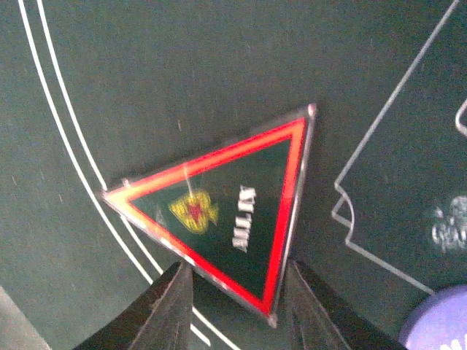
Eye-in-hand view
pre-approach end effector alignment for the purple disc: Right: 0.07 m, down: 0.02 m
